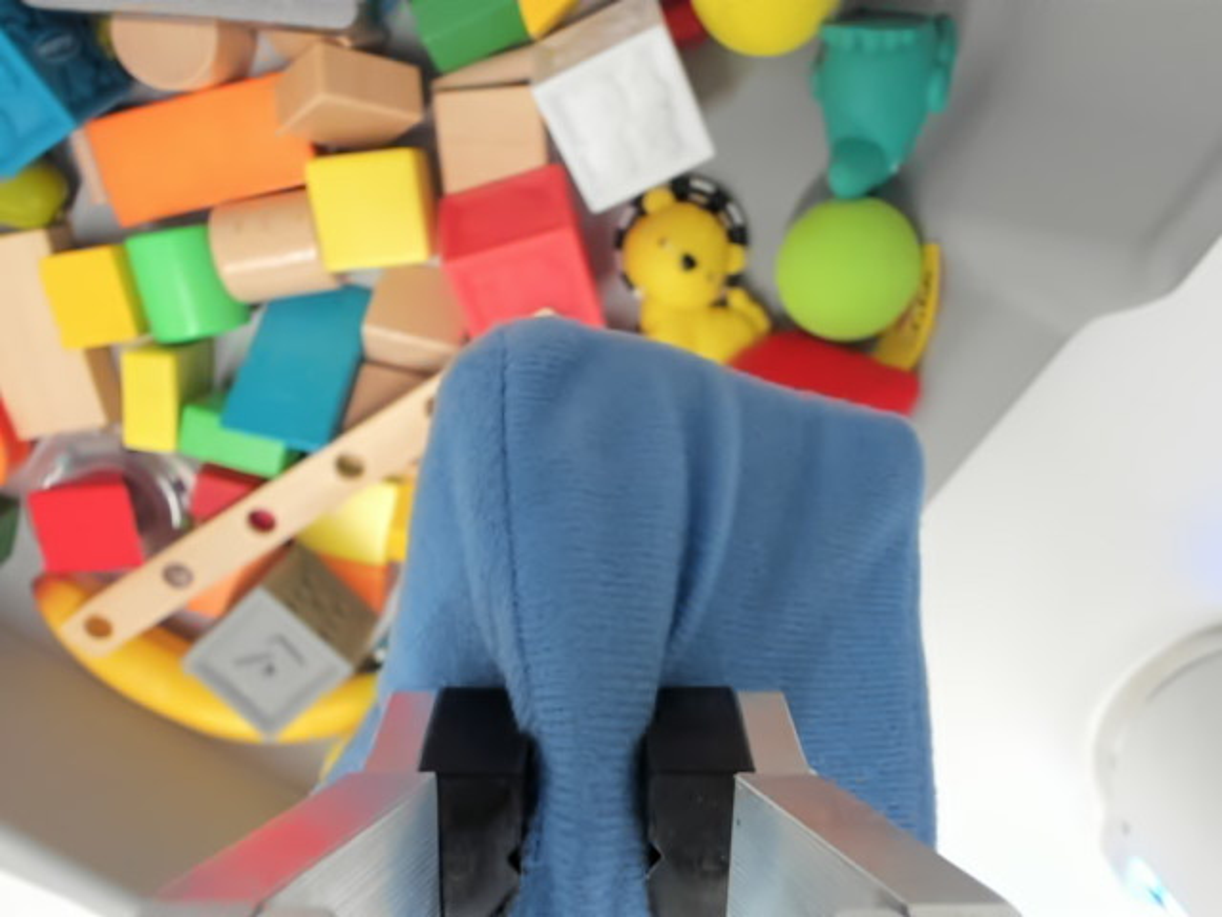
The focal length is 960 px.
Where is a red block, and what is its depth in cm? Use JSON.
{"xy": [516, 262], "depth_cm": 39.0}
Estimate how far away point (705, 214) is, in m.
0.424
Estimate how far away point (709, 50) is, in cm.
42.4
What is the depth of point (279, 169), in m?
0.419
